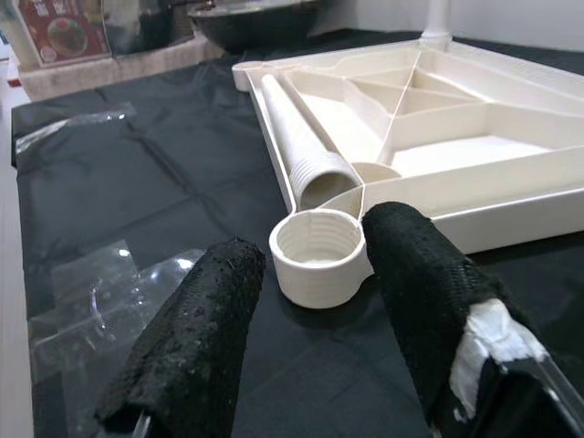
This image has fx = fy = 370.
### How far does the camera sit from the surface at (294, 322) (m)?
~0.202 m

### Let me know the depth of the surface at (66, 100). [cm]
~63.6 cm

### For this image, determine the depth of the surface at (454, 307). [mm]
~61 mm

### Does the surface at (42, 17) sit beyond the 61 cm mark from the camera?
yes

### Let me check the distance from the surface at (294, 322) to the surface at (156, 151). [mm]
~293 mm

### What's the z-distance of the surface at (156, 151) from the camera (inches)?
~16.3 in

